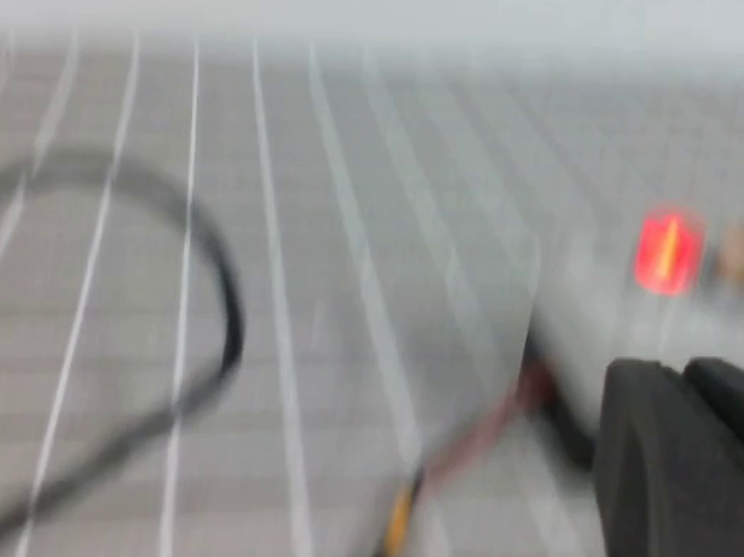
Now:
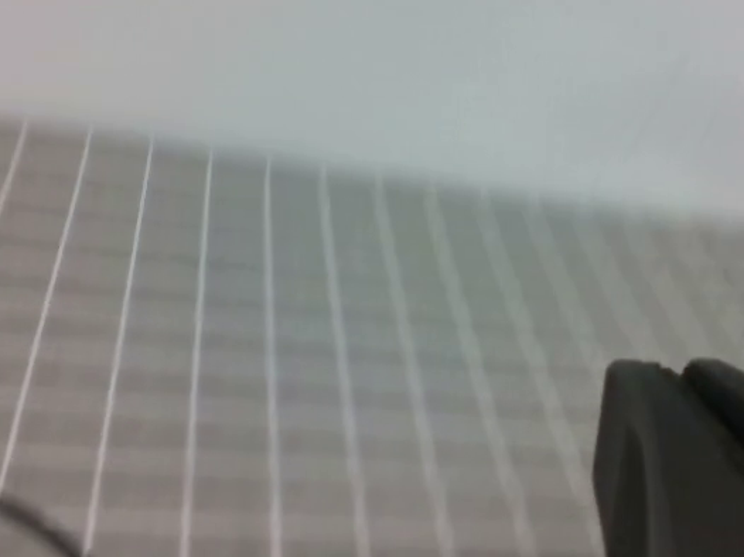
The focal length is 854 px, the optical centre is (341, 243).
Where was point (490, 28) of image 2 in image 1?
out of view
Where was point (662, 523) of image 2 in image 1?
on the gripper
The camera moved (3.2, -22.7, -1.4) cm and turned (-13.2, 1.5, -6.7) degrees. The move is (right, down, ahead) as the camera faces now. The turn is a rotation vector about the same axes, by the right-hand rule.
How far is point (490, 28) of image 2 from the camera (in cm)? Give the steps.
Match in image 1: out of view, so can't triangulate
Depth by eye ≈ 62.8 cm
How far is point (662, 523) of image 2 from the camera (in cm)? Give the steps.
Match in image 1: it moves with the camera, so can't triangulate
Depth by eye ≈ 8.0 cm
